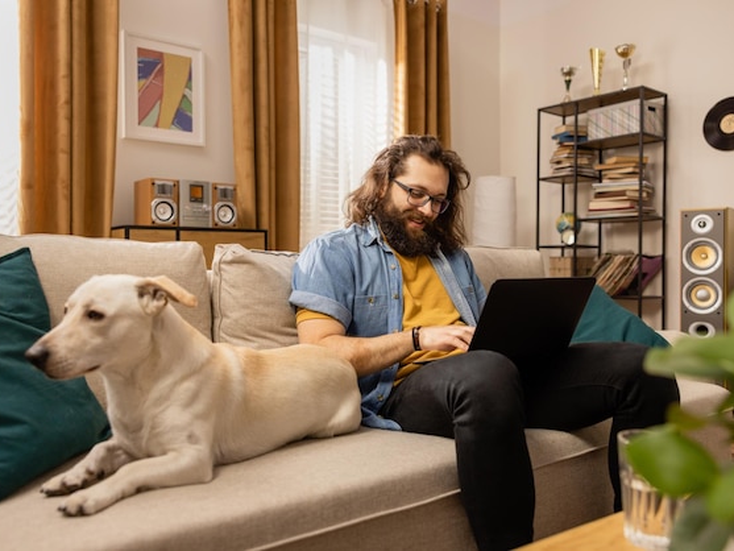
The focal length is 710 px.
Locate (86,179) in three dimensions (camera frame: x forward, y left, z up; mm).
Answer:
(3488, 1391, 473)

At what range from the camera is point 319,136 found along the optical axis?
14.4 ft

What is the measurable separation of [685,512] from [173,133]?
375 centimetres

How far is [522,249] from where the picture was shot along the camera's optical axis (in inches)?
111

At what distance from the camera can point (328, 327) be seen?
1.77 metres

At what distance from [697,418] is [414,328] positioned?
142 cm

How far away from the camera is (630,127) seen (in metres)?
4.21

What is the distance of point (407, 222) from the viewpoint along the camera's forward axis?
6.89 feet

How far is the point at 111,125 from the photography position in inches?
136

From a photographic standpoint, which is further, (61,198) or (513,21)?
(513,21)

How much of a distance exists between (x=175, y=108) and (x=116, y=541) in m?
3.17

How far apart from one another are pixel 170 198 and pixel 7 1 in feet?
3.90

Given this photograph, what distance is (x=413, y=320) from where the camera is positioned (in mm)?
1938

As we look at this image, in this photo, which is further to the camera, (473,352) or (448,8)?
(448,8)

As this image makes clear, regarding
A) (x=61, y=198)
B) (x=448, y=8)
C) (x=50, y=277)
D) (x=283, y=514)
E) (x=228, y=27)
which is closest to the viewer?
(x=283, y=514)

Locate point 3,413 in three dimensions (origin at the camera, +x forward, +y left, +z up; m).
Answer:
(1.21, 0.63, -0.24)

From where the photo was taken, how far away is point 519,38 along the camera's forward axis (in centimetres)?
528

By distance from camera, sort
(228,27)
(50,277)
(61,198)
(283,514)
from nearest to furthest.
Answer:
1. (283,514)
2. (50,277)
3. (61,198)
4. (228,27)

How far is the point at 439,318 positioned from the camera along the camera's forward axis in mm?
1968

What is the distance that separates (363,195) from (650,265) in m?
2.78

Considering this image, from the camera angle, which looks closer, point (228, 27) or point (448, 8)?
point (228, 27)

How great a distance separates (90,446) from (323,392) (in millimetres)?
493

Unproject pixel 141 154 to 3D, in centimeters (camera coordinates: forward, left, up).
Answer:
(374, 120, 64)
